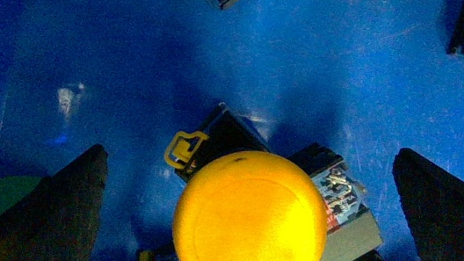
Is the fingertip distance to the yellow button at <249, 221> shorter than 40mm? Yes
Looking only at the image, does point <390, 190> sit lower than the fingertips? Yes
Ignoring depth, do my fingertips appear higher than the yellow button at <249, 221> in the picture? Yes
